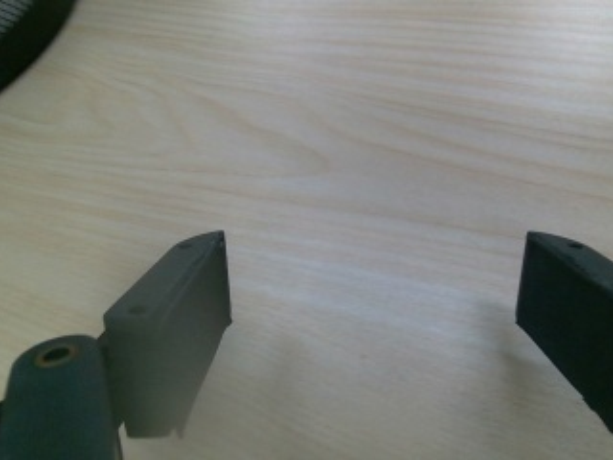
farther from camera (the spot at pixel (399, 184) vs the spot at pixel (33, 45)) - The spot at pixel (33, 45).
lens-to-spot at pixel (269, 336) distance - 12.8 centimetres.
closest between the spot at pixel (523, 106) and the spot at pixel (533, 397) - The spot at pixel (533, 397).
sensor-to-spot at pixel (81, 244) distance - 15.7 centimetres.
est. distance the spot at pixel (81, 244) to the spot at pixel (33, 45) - 12.0 centimetres.
